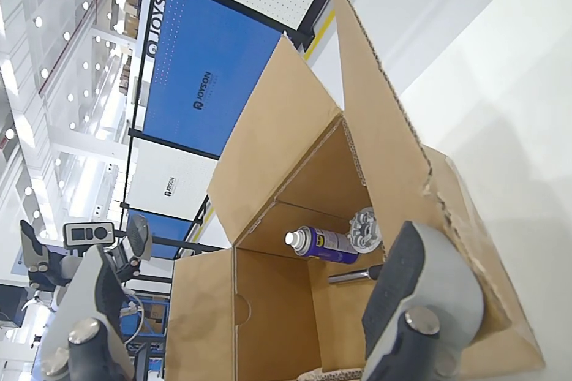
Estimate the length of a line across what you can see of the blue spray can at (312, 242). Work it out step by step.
Actual span ≈ 10.8 cm
Opposite edges: (285, 237), (356, 251)
Span in the image = √((356 − 285)² + (251 − 237)²) = 72 px
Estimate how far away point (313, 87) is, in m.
0.301
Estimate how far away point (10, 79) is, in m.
4.263
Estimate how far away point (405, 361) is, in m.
0.065
